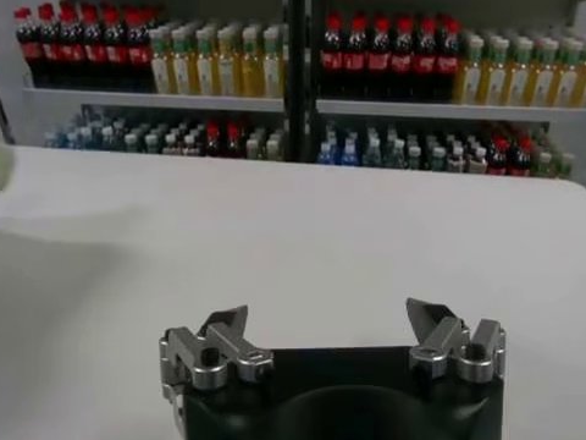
Q: Are the camera and point (430, 132) separated by more than 3 ft?
A: Yes
Q: camera to point (72, 256) distance pls
Tell me briefly.
A: 1.4 ft.
Q: Now find how far point (274, 77) is from point (585, 69). Tell me briefly.
A: Straight line: 3.2 ft.
Q: Let me know the depth of point (470, 149). Tell me briefly.
A: Around 4.5 ft.
Q: Compute the norm of the vector from point (72, 256) to point (206, 47). Tell me briefly.
A: Looks like 3.4 ft.
